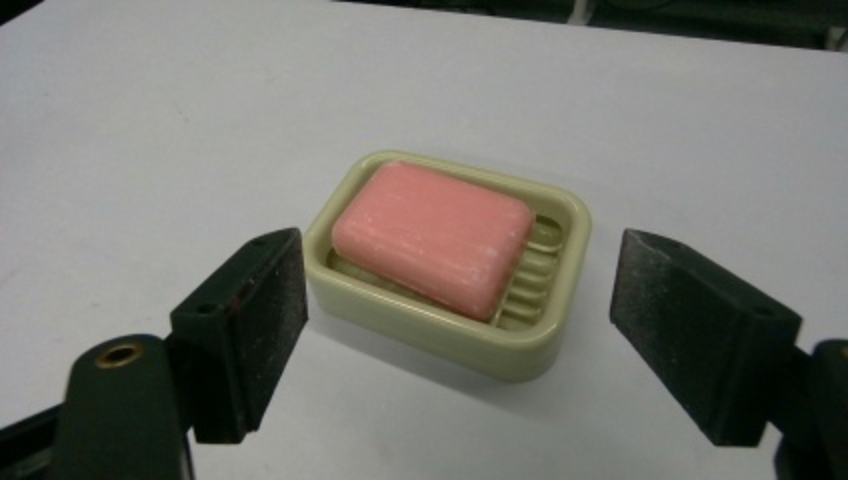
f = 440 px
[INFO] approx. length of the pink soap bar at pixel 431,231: 0.074 meters.
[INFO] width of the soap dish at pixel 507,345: 0.120 meters.
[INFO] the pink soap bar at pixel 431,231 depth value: 0.182 meters.
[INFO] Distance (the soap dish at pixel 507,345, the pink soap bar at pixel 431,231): 0.055 meters.
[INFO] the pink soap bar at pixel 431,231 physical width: 0.053 meters.
